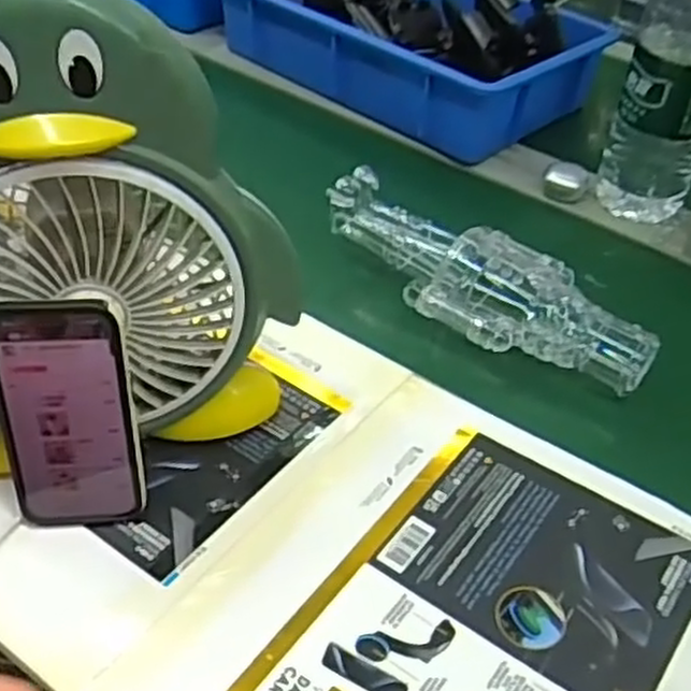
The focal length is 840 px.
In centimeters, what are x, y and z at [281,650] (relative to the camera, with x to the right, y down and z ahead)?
(-3.8, 17.8, 48.1)

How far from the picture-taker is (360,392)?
2.096 ft

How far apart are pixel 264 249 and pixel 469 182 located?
320 millimetres

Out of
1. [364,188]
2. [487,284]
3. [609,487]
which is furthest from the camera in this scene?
[364,188]

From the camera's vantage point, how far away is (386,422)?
2.026 feet

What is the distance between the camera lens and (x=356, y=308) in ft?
2.501

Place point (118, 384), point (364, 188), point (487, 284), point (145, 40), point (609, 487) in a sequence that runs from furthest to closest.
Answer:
point (364, 188) > point (487, 284) > point (609, 487) > point (118, 384) > point (145, 40)

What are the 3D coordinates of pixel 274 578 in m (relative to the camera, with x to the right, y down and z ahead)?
(-0.044, 0.146, 0.518)

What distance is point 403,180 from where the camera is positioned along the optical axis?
0.812m

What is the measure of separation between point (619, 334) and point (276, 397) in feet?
0.881

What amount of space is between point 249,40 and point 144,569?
2.281ft

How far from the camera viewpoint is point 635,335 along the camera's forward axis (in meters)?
0.641

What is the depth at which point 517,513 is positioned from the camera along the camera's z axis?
56.3cm

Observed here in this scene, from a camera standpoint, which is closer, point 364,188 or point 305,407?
point 305,407

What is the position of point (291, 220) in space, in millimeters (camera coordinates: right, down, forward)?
(-53, -124, 849)

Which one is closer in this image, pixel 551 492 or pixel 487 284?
pixel 551 492

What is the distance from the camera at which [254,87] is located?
32.40 inches

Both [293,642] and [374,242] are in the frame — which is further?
[374,242]

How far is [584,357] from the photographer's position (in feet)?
2.151

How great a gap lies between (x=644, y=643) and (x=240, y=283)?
0.331 metres

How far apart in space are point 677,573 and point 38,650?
39.6cm

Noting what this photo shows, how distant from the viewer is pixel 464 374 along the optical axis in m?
0.687

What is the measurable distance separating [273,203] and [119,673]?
1.652ft
